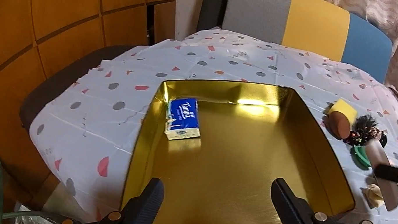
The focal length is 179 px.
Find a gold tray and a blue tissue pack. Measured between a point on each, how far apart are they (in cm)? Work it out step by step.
Gold tray: at (235, 161), depth ~ 26.9 cm
Blue tissue pack: at (183, 119), depth ~ 28.1 cm
Offset in the image plane ~ 10.5 cm
Depth offset = 28.1 - 26.9 = 1.2 cm
Straight-line distance = sqrt(offset in the image plane**2 + depth offset**2) = sqrt(10.5**2 + 1.2**2) = 10.6 cm
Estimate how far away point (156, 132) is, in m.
0.29
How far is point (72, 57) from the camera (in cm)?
55.6
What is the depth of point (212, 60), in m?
0.54
